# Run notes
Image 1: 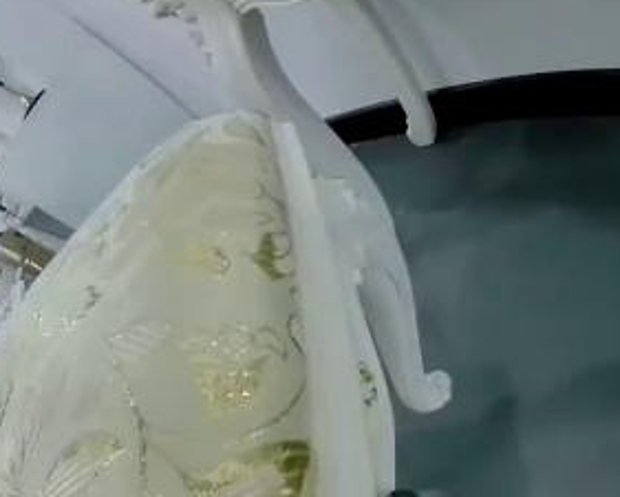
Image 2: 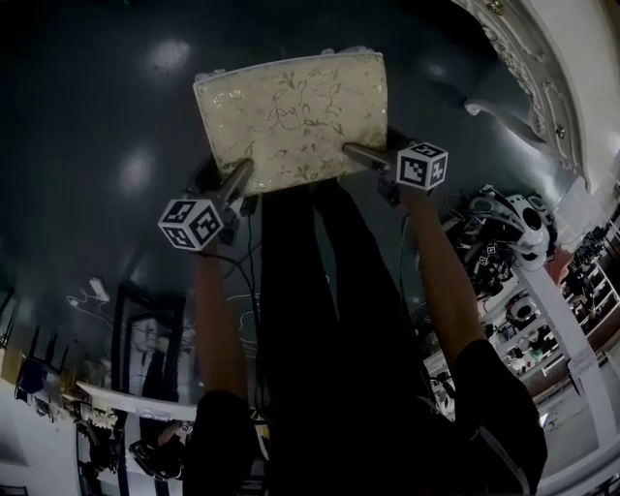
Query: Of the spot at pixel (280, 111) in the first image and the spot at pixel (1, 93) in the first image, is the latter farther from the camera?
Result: yes
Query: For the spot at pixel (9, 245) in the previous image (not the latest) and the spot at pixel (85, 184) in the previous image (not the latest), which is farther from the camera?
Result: the spot at pixel (9, 245) in the previous image (not the latest)
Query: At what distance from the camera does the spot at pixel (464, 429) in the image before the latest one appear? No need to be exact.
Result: 0.48 metres
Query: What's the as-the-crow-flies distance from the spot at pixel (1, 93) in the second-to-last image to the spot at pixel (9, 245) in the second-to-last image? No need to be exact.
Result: 1.24 metres
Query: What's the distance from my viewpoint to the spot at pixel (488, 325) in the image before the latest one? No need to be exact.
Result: 0.56 metres
